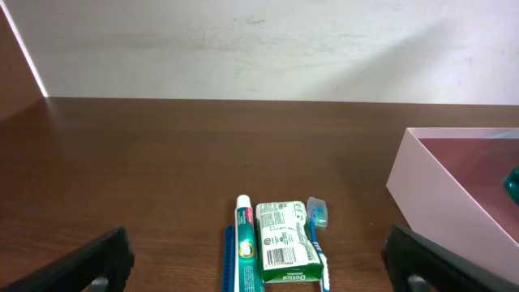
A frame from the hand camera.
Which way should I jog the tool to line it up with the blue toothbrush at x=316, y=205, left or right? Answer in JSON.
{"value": "right"}
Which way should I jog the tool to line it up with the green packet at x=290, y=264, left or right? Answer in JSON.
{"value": "right"}
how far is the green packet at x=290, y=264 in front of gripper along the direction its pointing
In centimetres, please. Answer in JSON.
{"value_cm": 9.3}
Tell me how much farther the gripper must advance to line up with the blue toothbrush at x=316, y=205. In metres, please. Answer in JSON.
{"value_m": 0.186}
